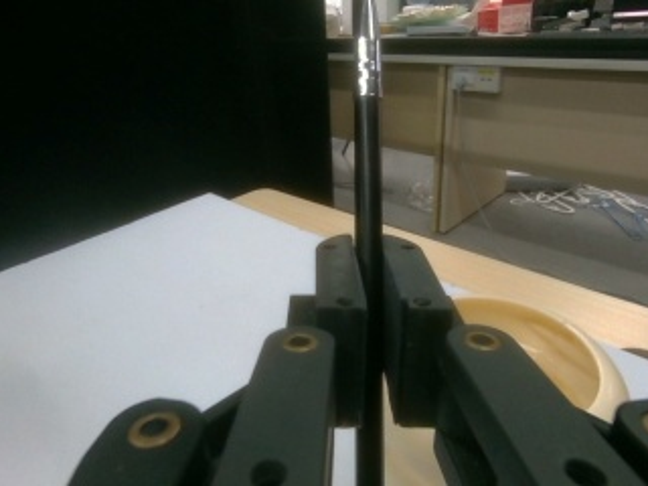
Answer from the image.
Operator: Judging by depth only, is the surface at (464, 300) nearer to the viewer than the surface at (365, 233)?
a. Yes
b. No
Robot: b
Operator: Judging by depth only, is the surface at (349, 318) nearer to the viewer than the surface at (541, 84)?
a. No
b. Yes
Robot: b
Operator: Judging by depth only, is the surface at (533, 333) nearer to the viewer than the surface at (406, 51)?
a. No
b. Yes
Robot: b
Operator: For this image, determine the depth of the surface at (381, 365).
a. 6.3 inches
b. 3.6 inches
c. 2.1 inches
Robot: b
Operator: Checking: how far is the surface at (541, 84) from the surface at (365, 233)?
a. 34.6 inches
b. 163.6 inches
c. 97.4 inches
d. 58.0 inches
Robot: d
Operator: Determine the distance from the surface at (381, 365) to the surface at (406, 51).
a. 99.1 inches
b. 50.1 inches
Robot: b
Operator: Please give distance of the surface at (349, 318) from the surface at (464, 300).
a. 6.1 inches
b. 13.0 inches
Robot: a
